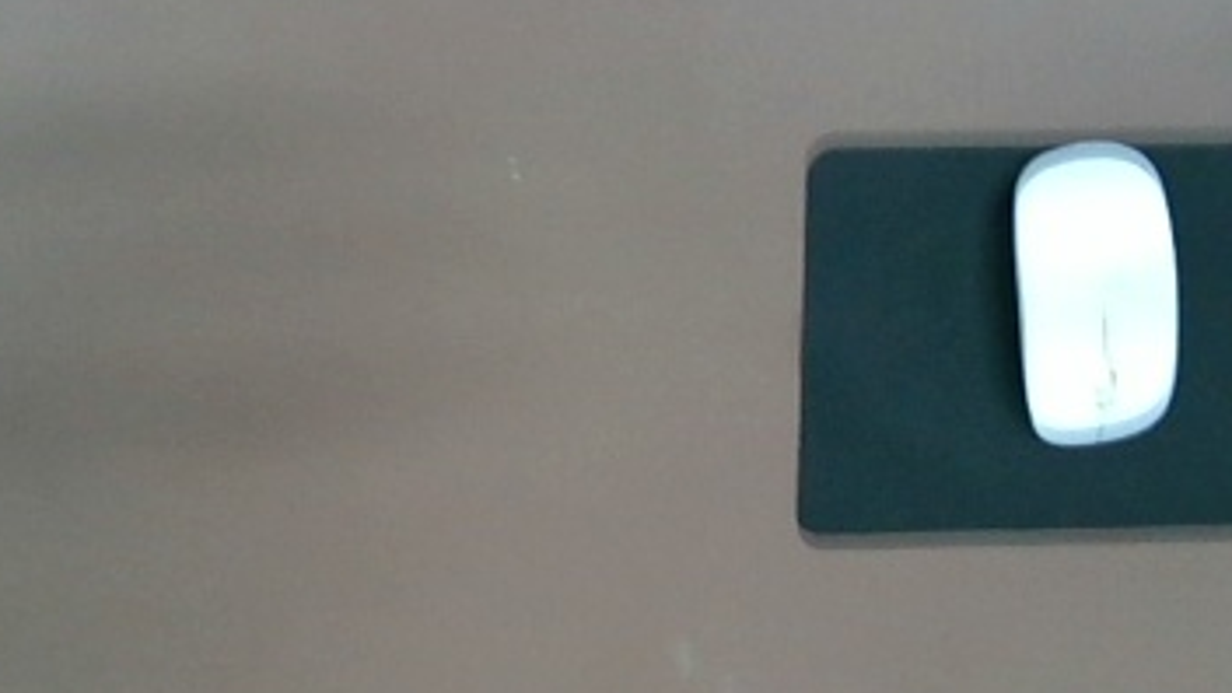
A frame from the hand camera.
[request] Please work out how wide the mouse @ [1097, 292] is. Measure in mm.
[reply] Probably around 60 millimetres.
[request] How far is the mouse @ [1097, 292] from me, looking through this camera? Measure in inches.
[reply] Looks like 19.7 inches.
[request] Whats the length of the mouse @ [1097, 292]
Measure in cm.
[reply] About 11.4 centimetres.
